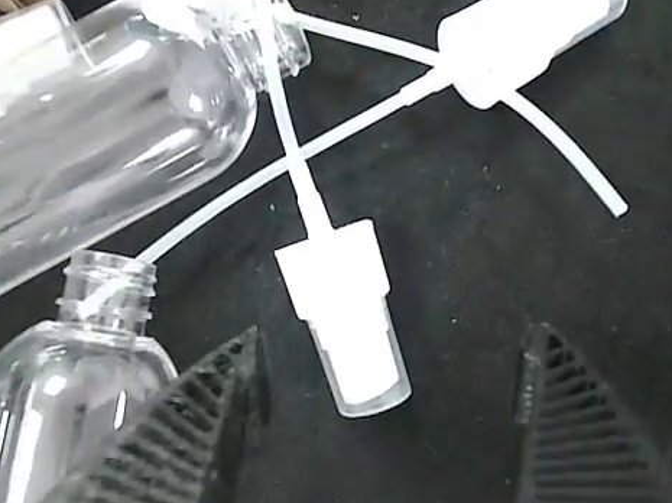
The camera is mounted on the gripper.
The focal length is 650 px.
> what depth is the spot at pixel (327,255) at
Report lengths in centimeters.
14.7 centimeters
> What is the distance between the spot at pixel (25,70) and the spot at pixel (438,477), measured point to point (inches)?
5.3 inches
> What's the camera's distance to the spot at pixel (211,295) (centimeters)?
16.7 centimeters
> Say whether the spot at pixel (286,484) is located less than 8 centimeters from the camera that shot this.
no
